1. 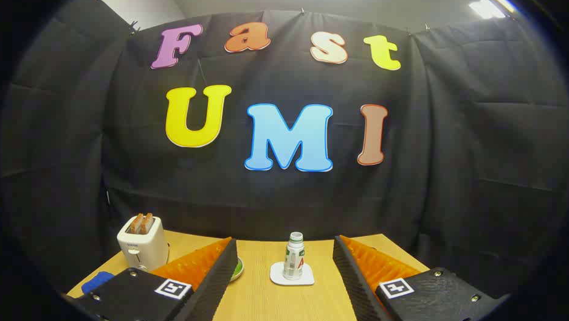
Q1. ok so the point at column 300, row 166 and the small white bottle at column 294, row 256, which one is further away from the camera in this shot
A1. The point at column 300, row 166

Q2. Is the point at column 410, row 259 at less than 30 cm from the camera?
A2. No

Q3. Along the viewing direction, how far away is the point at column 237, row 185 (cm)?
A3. Approx. 79.0 cm

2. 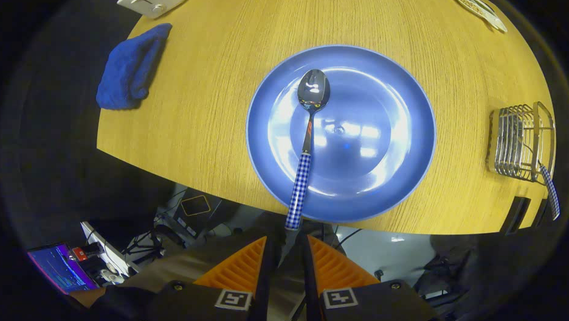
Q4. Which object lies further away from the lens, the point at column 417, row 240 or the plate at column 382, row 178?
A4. The point at column 417, row 240

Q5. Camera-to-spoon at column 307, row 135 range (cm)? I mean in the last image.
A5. Approx. 22.3 cm

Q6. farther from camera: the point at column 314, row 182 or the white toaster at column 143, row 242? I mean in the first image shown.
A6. The point at column 314, row 182

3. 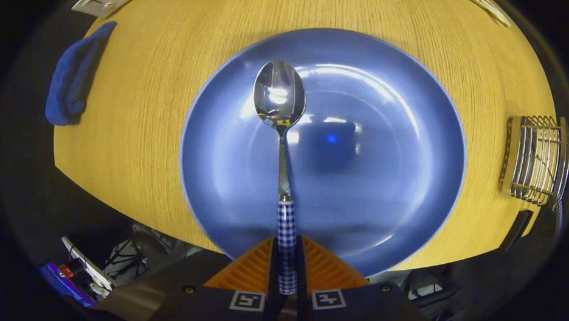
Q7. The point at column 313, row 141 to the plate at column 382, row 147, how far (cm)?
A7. Approx. 5.1 cm

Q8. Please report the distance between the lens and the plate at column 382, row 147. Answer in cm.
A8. Approx. 13.3 cm

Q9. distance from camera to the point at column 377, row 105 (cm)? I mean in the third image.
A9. Approx. 12.9 cm

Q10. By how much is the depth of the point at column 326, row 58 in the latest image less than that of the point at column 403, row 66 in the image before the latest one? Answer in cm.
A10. 6.8 cm

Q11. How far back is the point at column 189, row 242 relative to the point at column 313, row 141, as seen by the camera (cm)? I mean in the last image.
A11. Approx. 3.6 cm

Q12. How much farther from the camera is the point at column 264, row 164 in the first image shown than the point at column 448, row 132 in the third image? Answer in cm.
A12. 67.8 cm

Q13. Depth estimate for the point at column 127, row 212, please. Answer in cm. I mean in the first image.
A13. Approx. 77.7 cm

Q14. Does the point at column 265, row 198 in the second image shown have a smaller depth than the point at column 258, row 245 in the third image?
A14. No

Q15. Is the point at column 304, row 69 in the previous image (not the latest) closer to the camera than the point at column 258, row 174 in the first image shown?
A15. Yes

